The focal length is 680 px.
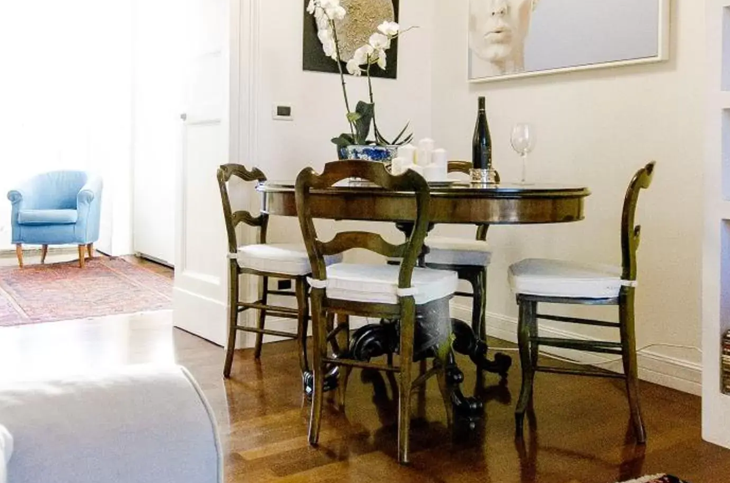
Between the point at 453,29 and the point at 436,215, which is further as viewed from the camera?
the point at 453,29

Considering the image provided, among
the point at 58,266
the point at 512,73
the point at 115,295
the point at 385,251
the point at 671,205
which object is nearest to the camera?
the point at 385,251

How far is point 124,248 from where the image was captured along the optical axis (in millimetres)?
6400

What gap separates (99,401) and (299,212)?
1484 millimetres

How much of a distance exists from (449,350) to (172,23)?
153 inches

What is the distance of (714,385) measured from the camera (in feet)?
8.17

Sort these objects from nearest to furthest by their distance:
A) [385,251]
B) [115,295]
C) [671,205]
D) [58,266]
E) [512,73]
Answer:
1. [385,251]
2. [671,205]
3. [512,73]
4. [115,295]
5. [58,266]

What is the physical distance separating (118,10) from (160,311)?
3.33 metres

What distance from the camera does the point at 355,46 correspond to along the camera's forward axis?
369cm

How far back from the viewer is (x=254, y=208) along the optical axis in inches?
138

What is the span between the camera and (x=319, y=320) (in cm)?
233

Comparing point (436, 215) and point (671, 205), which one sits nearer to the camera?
point (436, 215)

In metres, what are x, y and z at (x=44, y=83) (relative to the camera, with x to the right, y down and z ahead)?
(-3.16, -1.55, 6.15)

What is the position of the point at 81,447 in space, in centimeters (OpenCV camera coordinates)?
(-31, 22, 74)

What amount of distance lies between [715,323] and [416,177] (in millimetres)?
1152

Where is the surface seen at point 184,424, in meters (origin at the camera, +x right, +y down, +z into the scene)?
(-0.22, 0.21, 0.82)

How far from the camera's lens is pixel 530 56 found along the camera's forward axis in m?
3.45

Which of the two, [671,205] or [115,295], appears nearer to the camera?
[671,205]

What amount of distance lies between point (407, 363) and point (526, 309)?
527 millimetres

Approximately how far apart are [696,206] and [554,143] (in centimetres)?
75

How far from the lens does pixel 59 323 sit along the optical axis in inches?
148

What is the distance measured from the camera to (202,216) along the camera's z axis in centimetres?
363

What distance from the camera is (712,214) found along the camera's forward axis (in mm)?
2428
